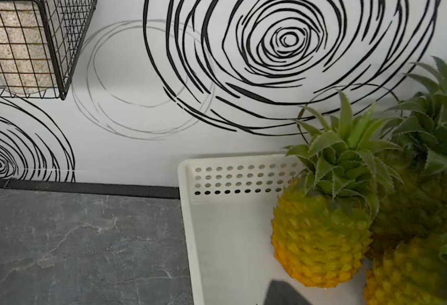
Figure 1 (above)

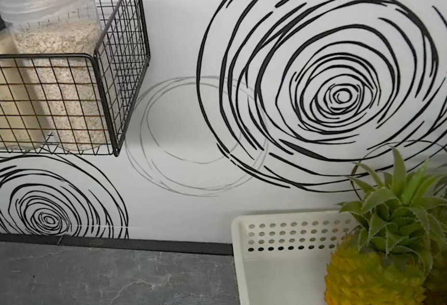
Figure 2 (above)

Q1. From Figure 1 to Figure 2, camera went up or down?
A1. Up.

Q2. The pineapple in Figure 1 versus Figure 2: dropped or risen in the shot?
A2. Risen.

